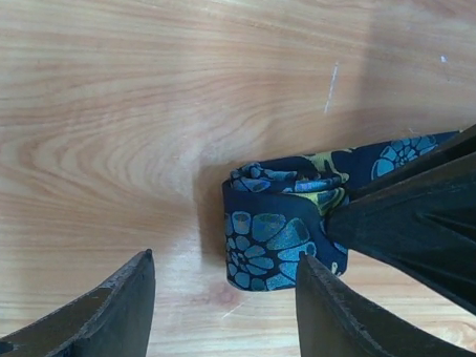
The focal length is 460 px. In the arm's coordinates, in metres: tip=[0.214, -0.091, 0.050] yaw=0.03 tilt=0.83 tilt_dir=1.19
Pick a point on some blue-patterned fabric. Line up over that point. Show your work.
Blue-patterned fabric: pixel (284, 192)
Where the gripper would land: (182, 237)
Offset right in the image ~ 0.027 m
Offset up in the image ~ 0.022 m
Image right, in the arm's axes = (cos(yaw), sin(yaw)) = (cos(0.03), sin(0.03)) = (1.000, 0.030)
Image up, in the arm's axes = (-sin(yaw), cos(yaw)) = (-0.030, 1.000)
Move = offset right * image right + offset up * image up = 0.027 * (1.000, 0.030) + 0.022 * (-0.030, 1.000) = (0.026, 0.023) m
New position = tip + move = (0.214, -0.091) + (0.026, 0.023) = (0.240, -0.068) m
Distance to move = sqrt(0.026**2 + 0.023**2) = 0.035 m
Lined up already (within 0.02 m)? 0.035 >= 0.02, so no
